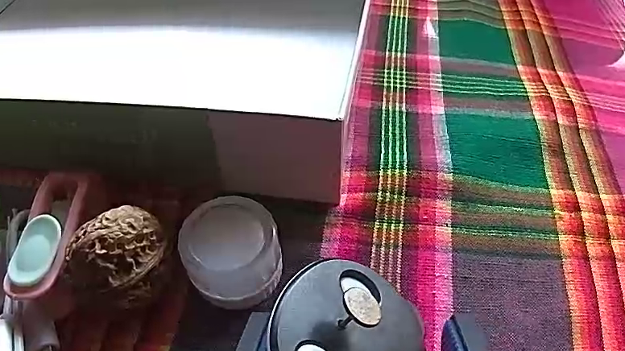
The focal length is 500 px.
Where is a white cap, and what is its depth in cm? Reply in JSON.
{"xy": [231, 253], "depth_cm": 12.5}
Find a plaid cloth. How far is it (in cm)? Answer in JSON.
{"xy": [576, 163], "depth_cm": 17.6}
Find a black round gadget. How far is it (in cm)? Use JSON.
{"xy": [348, 348], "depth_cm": 10.9}
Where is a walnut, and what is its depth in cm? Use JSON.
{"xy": [119, 253], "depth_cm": 11.4}
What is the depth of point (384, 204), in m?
0.16
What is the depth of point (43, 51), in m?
0.21
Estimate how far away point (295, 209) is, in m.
0.15
